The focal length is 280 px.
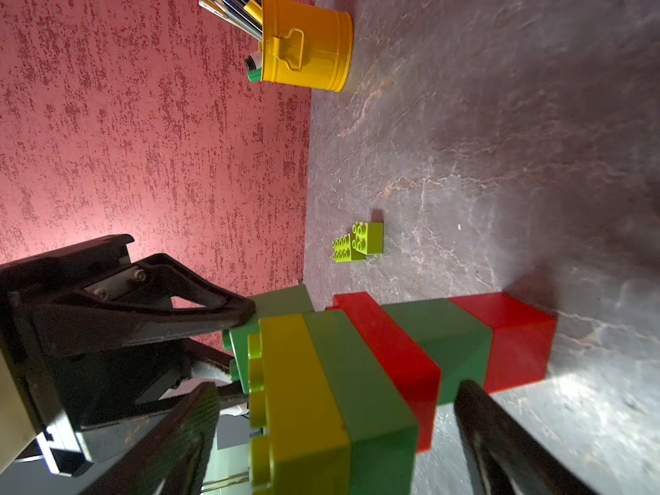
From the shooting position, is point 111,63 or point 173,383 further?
point 111,63

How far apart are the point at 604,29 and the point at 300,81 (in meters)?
0.34

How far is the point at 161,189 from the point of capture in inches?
25.55

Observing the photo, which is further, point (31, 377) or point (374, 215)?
point (374, 215)

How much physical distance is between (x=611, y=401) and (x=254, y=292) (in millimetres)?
772

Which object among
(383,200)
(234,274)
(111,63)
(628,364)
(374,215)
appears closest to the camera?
(628,364)

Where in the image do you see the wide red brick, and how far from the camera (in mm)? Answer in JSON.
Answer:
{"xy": [387, 343], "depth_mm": 106}

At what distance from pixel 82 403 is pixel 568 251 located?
0.23m

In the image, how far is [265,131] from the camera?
0.67 metres

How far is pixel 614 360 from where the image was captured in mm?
110

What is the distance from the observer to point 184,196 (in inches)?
26.29

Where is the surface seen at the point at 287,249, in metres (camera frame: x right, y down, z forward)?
(-0.119, 0.003, 0.787)

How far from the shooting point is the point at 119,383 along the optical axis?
0.483 feet

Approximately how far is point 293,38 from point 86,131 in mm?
520

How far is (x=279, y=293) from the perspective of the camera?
15.2cm

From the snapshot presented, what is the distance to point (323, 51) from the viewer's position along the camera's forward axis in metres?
0.35

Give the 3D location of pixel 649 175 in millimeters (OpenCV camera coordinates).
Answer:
(115, -24, 98)

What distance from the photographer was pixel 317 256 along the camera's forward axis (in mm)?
586
